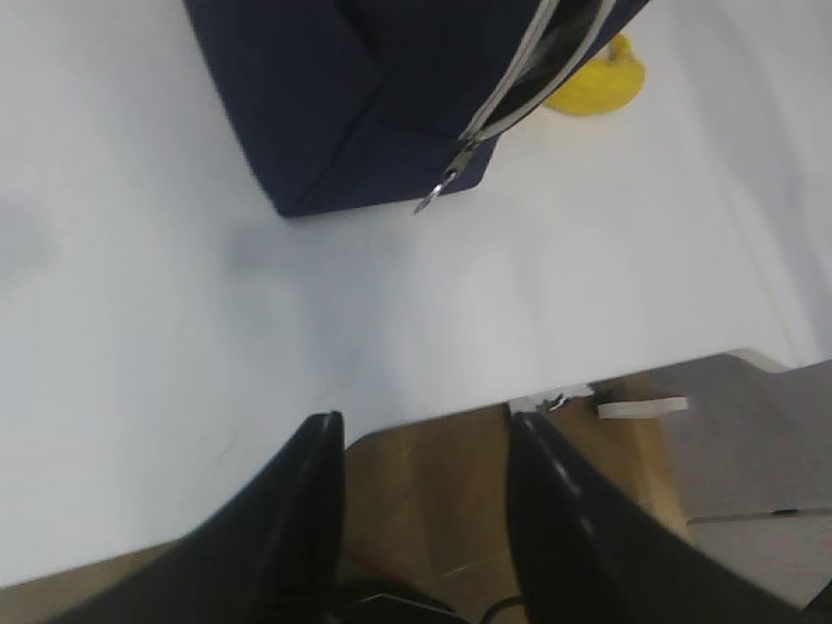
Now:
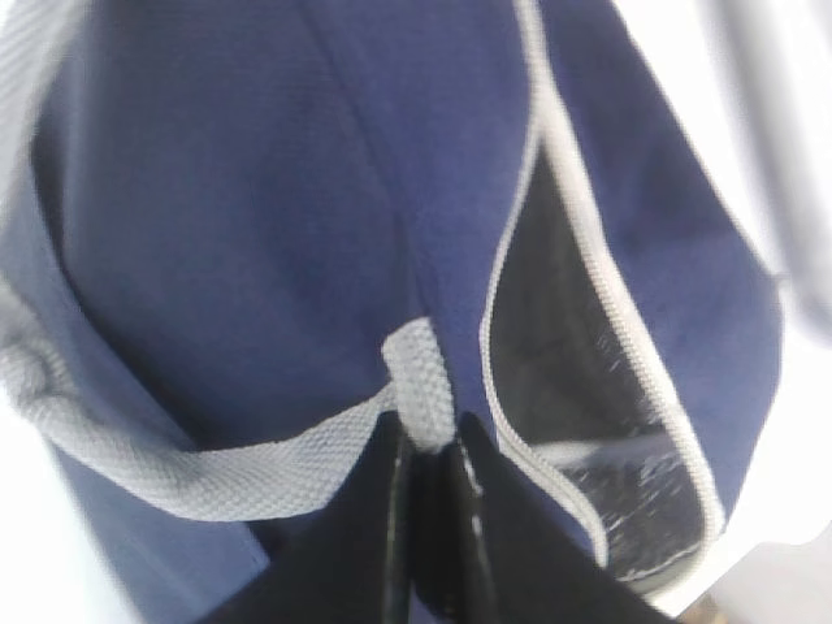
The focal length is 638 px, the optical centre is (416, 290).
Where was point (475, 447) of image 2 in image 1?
on the gripper
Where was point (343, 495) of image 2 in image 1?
on the gripper
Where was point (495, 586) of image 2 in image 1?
on the gripper
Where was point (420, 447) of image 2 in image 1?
moved
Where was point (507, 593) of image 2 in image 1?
on the gripper
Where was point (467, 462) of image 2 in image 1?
on the gripper
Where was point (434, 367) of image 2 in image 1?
out of view
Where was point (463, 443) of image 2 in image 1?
on the gripper
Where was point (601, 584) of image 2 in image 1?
on the gripper
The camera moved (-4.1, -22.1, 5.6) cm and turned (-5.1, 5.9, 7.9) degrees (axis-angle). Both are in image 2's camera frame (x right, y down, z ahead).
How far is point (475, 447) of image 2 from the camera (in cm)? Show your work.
Match in image 1: it moves with the camera, so can't triangulate
Estimated depth ~ 10.0 cm
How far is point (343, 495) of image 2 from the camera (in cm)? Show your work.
Match in image 1: it moves with the camera, so can't triangulate
Estimated depth ~ 8.6 cm
